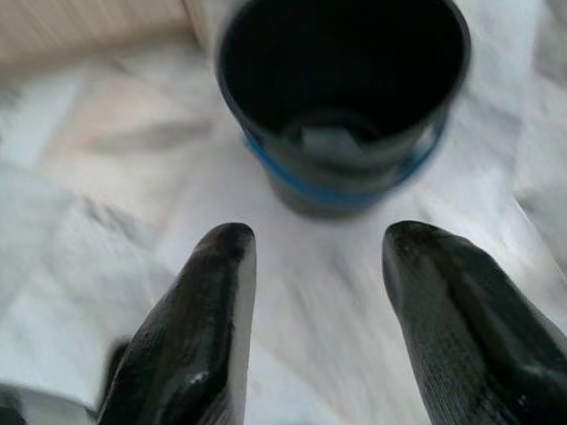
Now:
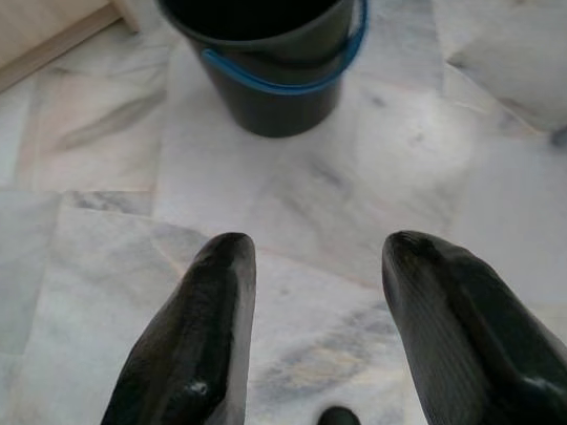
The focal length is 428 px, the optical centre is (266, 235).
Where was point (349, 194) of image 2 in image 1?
[359, 307]
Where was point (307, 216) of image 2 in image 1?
[307, 315]
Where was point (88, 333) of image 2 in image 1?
[50, 352]
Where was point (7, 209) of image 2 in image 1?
[20, 192]
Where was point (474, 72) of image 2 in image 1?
[540, 219]
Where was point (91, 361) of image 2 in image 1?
[42, 383]
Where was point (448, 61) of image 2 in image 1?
[517, 196]
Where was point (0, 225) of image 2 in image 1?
[7, 206]
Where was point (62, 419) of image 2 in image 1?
out of view
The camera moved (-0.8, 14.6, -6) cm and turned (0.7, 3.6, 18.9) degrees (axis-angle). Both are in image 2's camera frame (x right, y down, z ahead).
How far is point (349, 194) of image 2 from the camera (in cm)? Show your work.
Match in image 1: (359, 307)
Lens distortion: small
Corrected for the turn = (359, 307) rotated by (-0.7, -3.6, -18.9) degrees = (351, 282)
Shift in y = 282 - 194 = 88 px
Pixels from centre = 282 - 235 = 47 px
Depth = (focal length * move down - pixels from centre * move ahead) / shift = (428 * 14.6 - 47 * (-6)) / 88 = (6248.8 - (-282)) / 88 = 6530.8 / 88 = 74.2 cm
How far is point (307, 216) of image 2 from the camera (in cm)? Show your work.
Match in image 1: (307, 315)
Lens distortion: small
Corrected for the turn = (307, 315) rotated by (-0.7, -3.6, -18.9) degrees = (305, 307)
Shift in y = 307 - 216 = 91 px
Pixels from centre = 307 - 235 = 72 px
Depth = (focal length * move down - pixels from centre * move ahead) / shift = (428 * 14.6 - 72 * (-6)) / 91 = (6248.8 - (-432)) / 91 = 6680.8 / 91 = 73.4 cm
